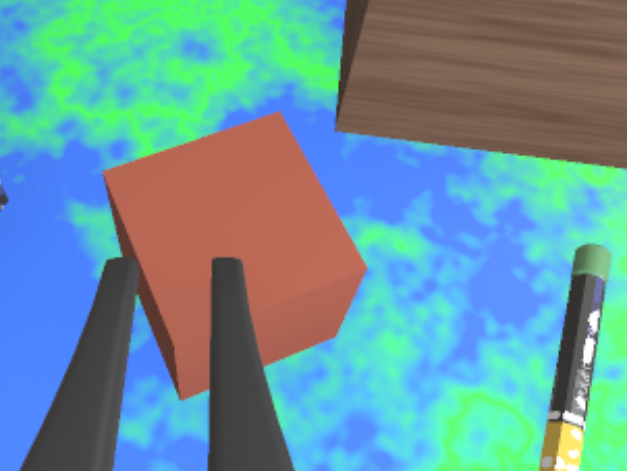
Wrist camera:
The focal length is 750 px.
Input: Determine whether the pencil located at (565, 424) is positioned at a distance of less than 0.08 m from the camera. True or false?
Output: False
Input: How distant is the pencil located at (565, 424) from pixel (590, 198)? Use a full sentence.
Output: The straight-line distance between pixel (590, 198) and the pencil located at (565, 424) is 0.074 m.
Input: Is the camera more than 0.08 m away from the cube located at (246, 218)? True or false?
Output: True
Input: Give me the range from the camera to pixel (601, 376). Tell me briefly.
Output: The depth at pixel (601, 376) is 0.207 m.
Input: Distance between the cube located at (246, 218) and pixel (55, 225) please
Use a full sentence.
Output: The distance separating the cube located at (246, 218) and pixel (55, 225) is roughly 0.071 m.
Input: distance between pixel (584, 189) and pixel (586, 90)? Tell me briefly.
Output: From pixel (584, 189) to pixel (586, 90) it is 0.037 m.
Input: How far would I have to move to get from pixel (601, 376) to pixel (603, 281) in a straight line? Tell me briefly.
Output: The distance of pixel (601, 376) from pixel (603, 281) is about 0.025 m.
